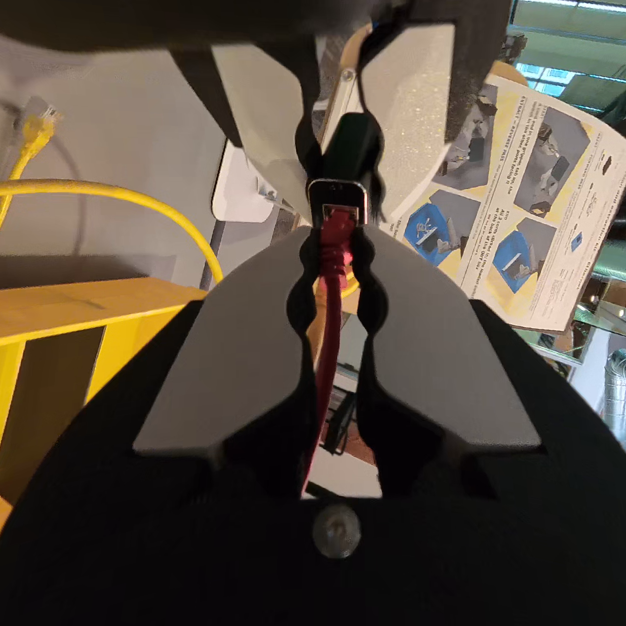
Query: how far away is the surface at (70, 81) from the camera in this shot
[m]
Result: 0.298m
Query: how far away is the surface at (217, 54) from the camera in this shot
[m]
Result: 0.110m
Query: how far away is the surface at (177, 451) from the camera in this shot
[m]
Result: 0.069m
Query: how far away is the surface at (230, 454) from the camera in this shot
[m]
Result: 0.069m
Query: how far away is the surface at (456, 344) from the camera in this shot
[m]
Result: 0.083m
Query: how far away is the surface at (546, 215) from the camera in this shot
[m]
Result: 0.474m
